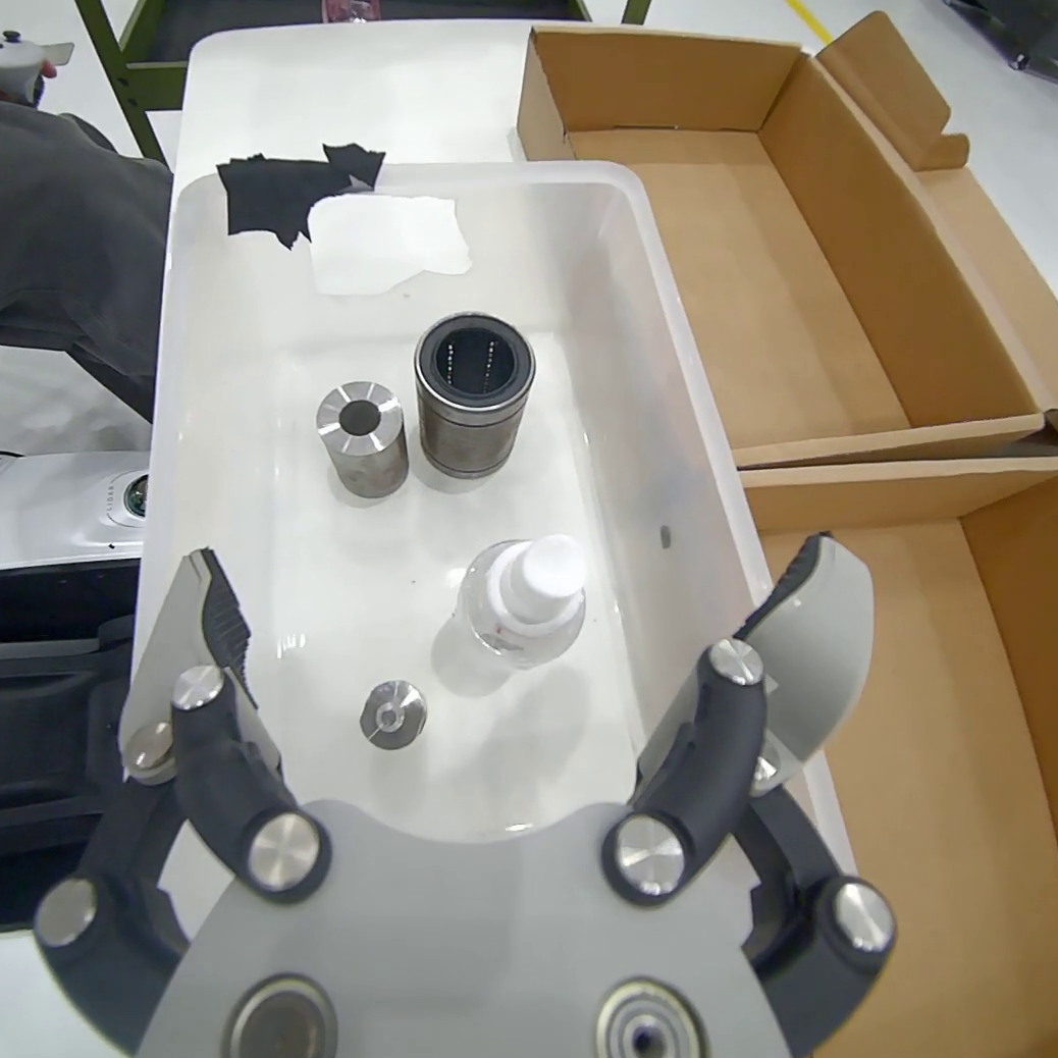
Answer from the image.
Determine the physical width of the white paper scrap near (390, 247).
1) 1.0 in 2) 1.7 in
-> 2
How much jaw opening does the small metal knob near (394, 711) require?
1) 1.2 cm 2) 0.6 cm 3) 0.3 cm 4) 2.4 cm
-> 4
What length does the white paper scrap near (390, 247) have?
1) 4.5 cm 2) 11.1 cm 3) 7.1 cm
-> 3
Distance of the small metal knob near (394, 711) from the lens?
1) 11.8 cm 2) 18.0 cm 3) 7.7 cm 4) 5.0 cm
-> 2
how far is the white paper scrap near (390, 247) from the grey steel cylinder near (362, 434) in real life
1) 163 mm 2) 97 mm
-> 2
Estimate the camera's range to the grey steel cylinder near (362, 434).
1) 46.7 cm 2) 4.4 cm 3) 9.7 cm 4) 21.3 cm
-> 4
